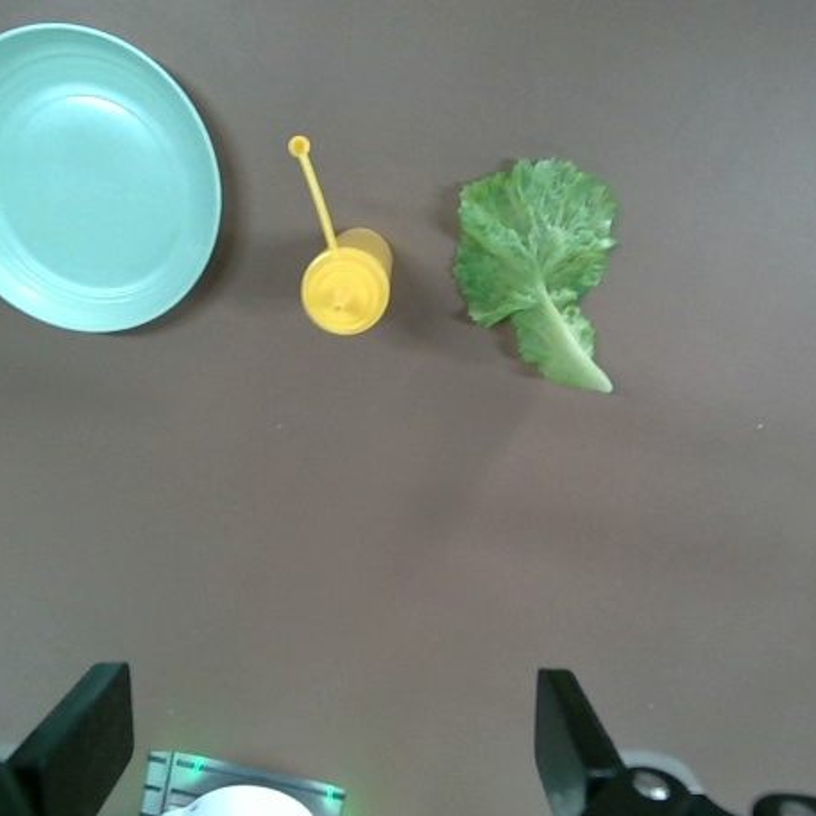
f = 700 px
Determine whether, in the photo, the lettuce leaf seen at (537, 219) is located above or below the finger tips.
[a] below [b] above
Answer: b
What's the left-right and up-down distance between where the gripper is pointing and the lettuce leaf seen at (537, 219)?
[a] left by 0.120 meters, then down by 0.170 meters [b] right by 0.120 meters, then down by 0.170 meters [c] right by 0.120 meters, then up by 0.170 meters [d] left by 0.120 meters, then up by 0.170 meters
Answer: c
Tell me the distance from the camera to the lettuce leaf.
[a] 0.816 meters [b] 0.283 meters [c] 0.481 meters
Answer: c
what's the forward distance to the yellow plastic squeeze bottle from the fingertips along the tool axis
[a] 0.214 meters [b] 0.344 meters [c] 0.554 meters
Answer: a
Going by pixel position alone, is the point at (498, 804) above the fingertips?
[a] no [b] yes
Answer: a
